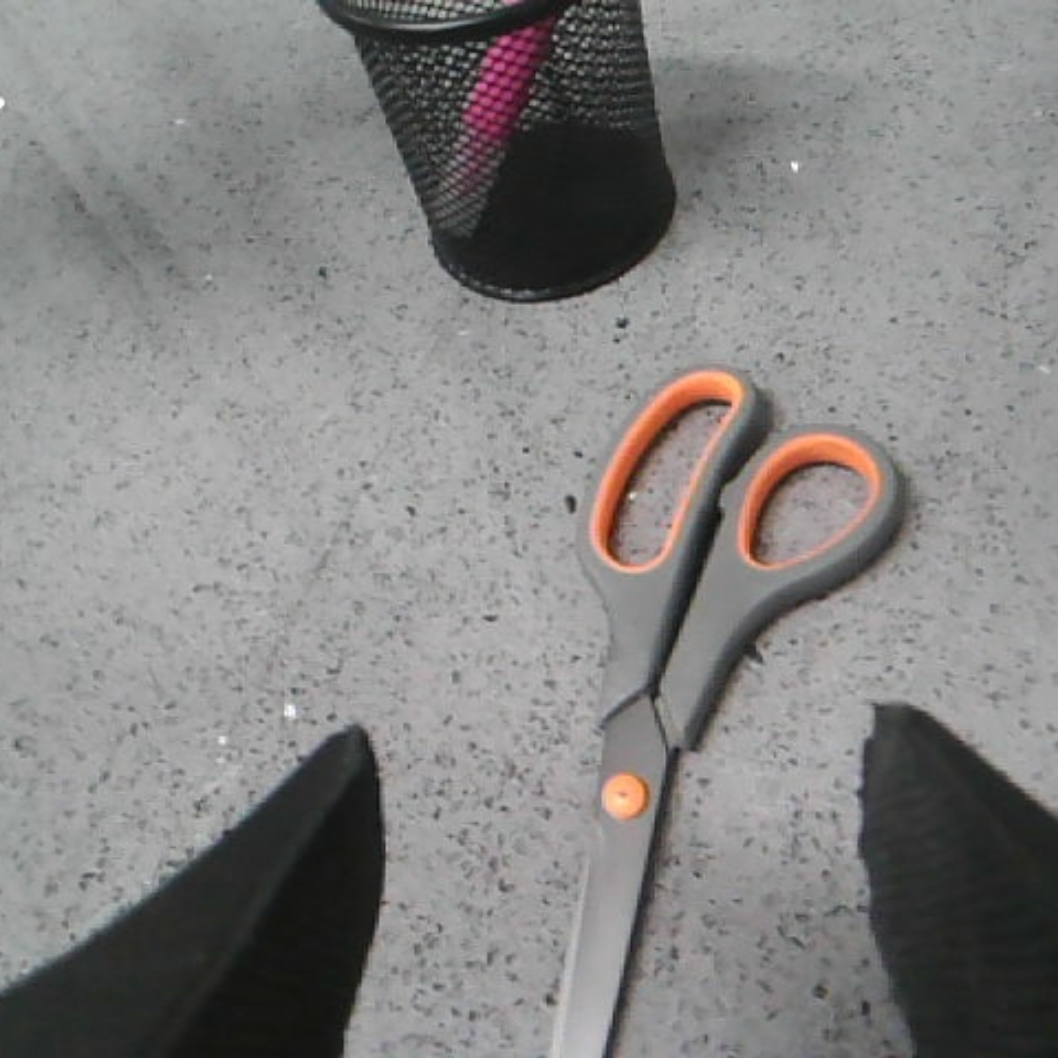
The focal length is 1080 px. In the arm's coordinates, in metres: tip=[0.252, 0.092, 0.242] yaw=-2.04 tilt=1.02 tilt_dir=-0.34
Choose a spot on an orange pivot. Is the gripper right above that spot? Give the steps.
Orange pivot: at (627, 792)
Spot straight below the gripper: (762, 1033)
Error right in the image ≈ -0.024 m
Error up in the image ≈ 0.047 m
Image right, in the arm's axes = (cos(yaw), sin(yaw)) = (cos(-2.04), sin(-2.04)) = (-0.452, -0.892)
Image up, in the arm's axes = (-sin(yaw), cos(yaw)) = (0.892, -0.452)
Move = error right * image right + error up * image up = -0.024 * (-0.452, -0.892) + 0.047 * (0.892, -0.452) = (0.053, 0.000) m
Target = tip + move = (0.252, 0.092) + (0.053, 0.000) = (0.305, 0.092) m
Length of the move = sqrt(0.053^2 + 0.000^2) = 0.053 m
Lined up (within 0.02 m)? 0.053 >= 0.02, so no
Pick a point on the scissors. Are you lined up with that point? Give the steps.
Scissors: at (686, 607)
Spot straight below the gripper: (762, 1033)
Error right in the image ≈ -0.008 m
Error up in the image ≈ 0.093 m
Image right, in the arm's axes = (cos(yaw), sin(yaw)) = (cos(-2.04), sin(-2.04)) = (-0.452, -0.892)
Image up, in the arm's axes = (-sin(yaw), cos(yaw)) = (0.892, -0.452)
Move = error right * image right + error up * image up = -0.008 * (-0.452, -0.892) + 0.093 * (0.892, -0.452) = (0.087, -0.035) m
Target = tip + move = (0.252, 0.092) + (0.087, -0.035) = (0.339, 0.057) m
Length of the move = sqrt(0.087^2 + (-0.035)^2) = 0.094 m
Lined up (within 0.02 m)? 0.094 >= 0.02, so no
